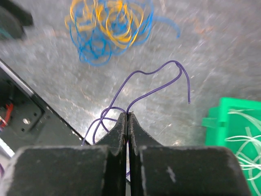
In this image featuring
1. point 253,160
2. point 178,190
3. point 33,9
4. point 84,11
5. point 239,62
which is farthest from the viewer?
point 33,9

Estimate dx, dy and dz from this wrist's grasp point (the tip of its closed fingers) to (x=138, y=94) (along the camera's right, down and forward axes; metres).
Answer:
(0.018, -0.026, 0.151)

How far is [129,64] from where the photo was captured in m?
0.310

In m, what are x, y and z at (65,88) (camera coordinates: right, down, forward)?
(-0.131, -0.020, 0.325)

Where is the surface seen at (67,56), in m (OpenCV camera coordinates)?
(-0.131, -0.088, 0.332)

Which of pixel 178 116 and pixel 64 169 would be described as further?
pixel 178 116

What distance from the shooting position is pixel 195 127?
10.95 inches

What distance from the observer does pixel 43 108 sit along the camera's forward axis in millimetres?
326

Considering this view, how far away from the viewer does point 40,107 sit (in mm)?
328

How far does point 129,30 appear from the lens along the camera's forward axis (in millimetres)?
316

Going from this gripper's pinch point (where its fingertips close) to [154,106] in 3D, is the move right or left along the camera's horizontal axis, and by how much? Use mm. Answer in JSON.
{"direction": "right", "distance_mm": 47}

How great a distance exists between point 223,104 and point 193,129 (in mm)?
90

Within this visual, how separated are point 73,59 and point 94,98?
0.092 m

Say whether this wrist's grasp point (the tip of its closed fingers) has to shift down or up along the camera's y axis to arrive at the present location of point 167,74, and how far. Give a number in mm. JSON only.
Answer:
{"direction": "up", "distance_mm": 61}

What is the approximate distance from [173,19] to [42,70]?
0.949 feet

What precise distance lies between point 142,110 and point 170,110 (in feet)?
0.169

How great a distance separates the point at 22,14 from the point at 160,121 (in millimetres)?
243

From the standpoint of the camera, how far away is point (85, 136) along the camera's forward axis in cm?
30.6

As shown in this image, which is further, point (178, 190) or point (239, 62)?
point (239, 62)

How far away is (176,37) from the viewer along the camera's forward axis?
301 mm

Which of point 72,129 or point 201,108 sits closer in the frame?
point 201,108

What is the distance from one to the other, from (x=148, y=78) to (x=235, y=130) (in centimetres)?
17.1

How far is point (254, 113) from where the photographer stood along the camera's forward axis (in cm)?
24.0

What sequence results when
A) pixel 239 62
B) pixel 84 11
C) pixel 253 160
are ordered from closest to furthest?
pixel 253 160 → pixel 239 62 → pixel 84 11

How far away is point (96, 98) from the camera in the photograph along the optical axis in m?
0.312

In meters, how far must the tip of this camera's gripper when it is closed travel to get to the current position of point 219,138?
0.128

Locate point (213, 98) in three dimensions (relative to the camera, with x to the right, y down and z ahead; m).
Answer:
(0.147, -0.001, 0.279)
